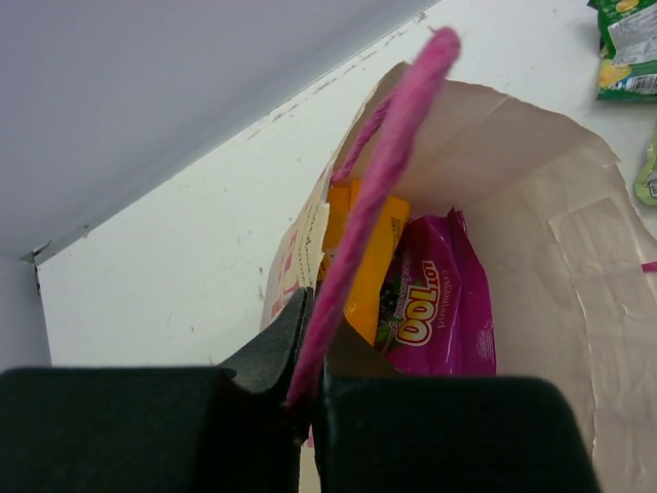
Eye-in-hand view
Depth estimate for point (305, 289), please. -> 0.138 m
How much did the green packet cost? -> I can't tell the green packet's price from this photo.
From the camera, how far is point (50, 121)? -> 0.474 m
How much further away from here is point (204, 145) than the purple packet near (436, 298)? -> 0.298 m
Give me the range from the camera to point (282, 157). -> 0.521 m
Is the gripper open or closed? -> The gripper looks closed, with its dark fingers together around the pink cord.
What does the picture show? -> A dark gripper holds the pink cord handle of a pale paper bag containing purple and orange packets, on a white surface with green packaging at the right edge.
